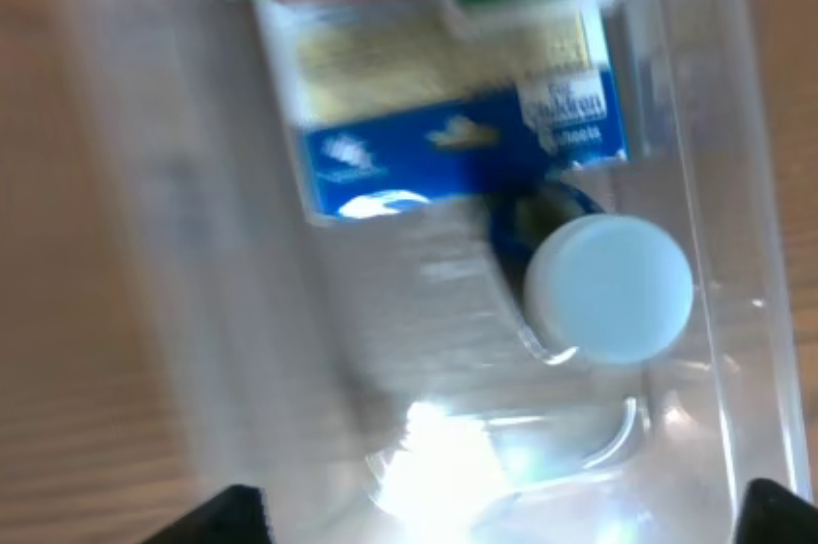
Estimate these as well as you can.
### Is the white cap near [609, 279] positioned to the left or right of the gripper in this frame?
right

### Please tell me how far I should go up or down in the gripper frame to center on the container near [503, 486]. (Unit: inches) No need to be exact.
down: 4 in

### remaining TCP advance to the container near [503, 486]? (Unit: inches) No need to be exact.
5 in

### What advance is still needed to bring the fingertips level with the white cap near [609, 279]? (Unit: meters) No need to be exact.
0.04 m

